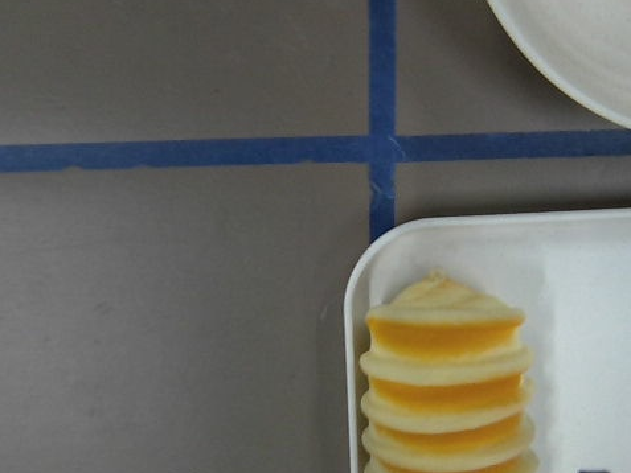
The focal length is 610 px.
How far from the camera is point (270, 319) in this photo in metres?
0.24

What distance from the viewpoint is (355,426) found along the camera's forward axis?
241 millimetres

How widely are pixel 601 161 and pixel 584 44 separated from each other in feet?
0.15

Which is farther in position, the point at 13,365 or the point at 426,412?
the point at 13,365

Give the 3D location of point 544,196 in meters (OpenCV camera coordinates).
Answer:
(0.089, -0.016, 0.236)

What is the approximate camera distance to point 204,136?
231 mm

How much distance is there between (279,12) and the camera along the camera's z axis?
0.731 ft

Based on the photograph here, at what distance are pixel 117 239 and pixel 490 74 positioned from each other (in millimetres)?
153

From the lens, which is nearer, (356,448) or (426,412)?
(426,412)

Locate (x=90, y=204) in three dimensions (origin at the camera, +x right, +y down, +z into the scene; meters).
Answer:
(-0.085, -0.012, 0.235)

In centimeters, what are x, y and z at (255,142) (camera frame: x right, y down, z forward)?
(-2.2, -3.5, 23.1)

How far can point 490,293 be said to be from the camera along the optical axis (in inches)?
9.48

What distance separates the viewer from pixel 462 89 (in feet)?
0.75

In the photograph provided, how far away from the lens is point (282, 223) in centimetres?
23.8

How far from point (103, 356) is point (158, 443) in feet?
0.14

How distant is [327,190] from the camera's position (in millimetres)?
235

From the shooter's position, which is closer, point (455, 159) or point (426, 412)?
point (426, 412)

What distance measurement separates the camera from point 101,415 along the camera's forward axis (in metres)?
0.25

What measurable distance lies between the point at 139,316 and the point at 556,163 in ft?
0.57

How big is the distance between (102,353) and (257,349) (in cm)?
6.2

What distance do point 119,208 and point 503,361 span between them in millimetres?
151
